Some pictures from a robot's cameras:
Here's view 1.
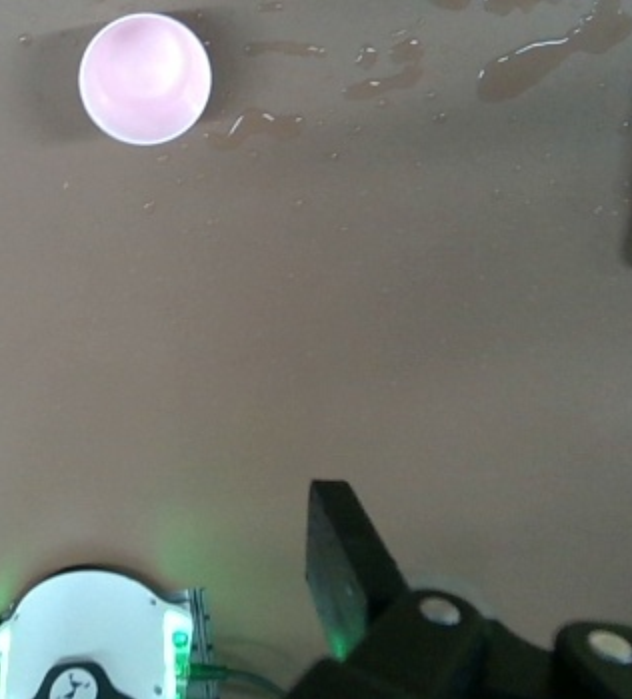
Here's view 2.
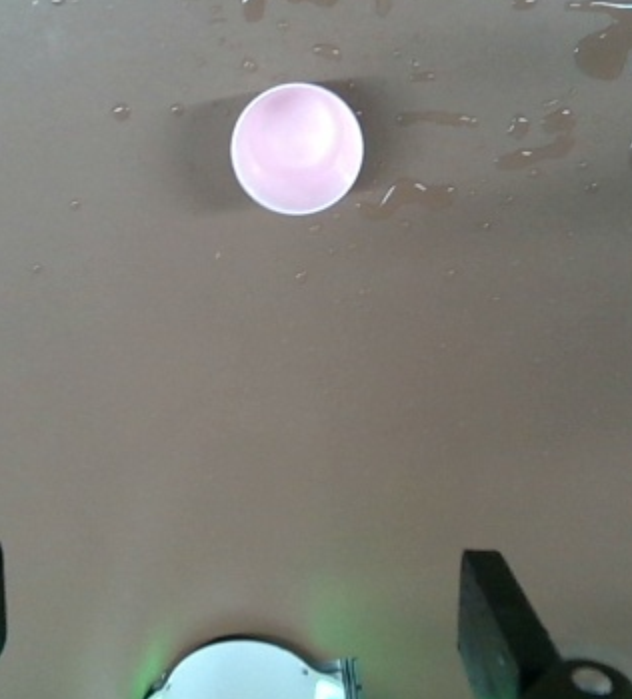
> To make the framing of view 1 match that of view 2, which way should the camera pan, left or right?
Left
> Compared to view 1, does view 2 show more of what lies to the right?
No
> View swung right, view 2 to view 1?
Yes
